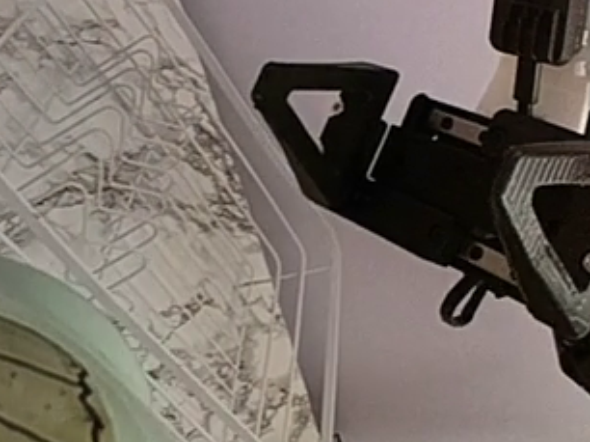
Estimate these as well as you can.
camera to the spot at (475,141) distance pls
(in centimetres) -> 26
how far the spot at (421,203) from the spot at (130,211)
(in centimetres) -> 37
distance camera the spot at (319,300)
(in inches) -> 32
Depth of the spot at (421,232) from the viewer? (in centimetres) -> 26
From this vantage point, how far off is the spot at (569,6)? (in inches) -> 9
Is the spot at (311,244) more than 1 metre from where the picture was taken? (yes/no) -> No.
